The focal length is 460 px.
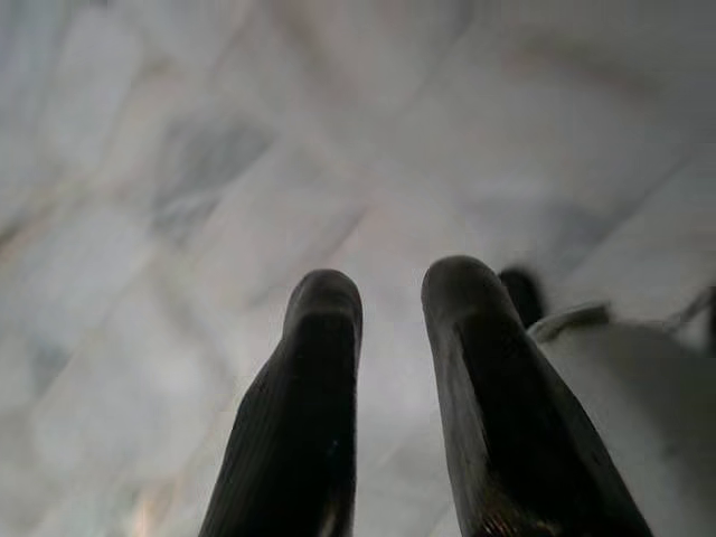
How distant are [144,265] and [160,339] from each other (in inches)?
5.13

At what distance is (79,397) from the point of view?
833mm

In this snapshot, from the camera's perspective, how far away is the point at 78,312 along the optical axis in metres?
0.822

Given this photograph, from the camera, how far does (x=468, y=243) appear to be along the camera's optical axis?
643 mm

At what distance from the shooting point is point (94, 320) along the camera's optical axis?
815 mm

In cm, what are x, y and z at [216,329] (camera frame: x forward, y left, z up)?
(75.8, 24.2, -10.5)

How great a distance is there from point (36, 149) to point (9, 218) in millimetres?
140

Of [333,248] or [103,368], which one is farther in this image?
[103,368]

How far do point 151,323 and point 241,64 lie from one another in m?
0.464

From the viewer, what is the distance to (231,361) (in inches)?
29.76

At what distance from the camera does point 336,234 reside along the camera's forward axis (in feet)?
2.244

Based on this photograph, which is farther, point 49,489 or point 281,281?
point 49,489

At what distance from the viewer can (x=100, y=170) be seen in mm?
795

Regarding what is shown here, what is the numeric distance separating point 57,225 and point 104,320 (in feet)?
0.635

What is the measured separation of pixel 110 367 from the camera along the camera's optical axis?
0.814m

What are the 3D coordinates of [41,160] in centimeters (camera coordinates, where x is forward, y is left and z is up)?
(82.2, 58.1, 19.1)

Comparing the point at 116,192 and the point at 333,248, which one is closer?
the point at 333,248
